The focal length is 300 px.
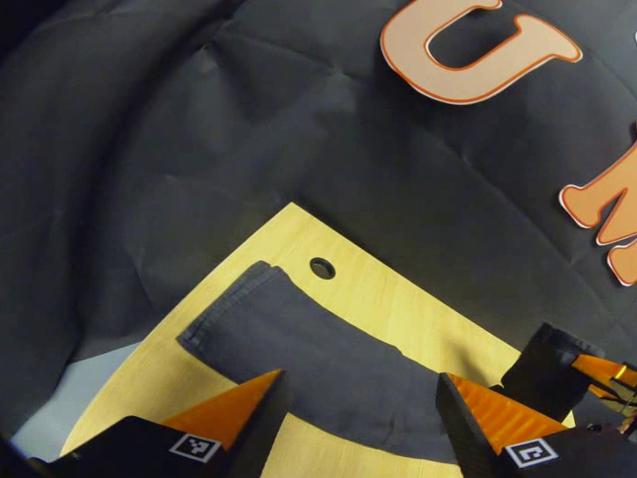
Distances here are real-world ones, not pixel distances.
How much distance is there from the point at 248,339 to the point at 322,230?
1.371ft

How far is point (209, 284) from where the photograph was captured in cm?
42.3

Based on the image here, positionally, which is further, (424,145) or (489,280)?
(489,280)

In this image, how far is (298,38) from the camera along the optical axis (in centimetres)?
47.4

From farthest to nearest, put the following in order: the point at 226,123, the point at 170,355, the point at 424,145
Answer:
the point at 226,123, the point at 424,145, the point at 170,355

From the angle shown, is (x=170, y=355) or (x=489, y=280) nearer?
(x=170, y=355)

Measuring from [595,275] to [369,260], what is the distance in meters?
0.597

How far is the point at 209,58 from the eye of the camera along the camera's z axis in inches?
18.87

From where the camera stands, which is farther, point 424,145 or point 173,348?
point 424,145

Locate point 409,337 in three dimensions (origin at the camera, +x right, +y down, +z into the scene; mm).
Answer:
(185, 233, 553)

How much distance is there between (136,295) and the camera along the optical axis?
76.8cm

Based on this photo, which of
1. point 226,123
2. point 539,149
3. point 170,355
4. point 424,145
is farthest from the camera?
point 226,123

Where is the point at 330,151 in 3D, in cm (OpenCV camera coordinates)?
(2.2, -22.7, 64.3)

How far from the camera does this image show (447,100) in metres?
0.435

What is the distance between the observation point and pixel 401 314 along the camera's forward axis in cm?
60.8

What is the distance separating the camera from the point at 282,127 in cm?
63.3

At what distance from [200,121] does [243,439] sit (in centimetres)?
68.4

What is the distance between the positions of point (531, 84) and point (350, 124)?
386 mm

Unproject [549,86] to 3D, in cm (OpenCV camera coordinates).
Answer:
(38.0, -31.8, 31.9)

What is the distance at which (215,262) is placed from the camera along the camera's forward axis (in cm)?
81.6

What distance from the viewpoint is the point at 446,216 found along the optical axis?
0.595m

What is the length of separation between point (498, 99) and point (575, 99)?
154 mm

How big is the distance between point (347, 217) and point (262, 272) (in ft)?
1.033
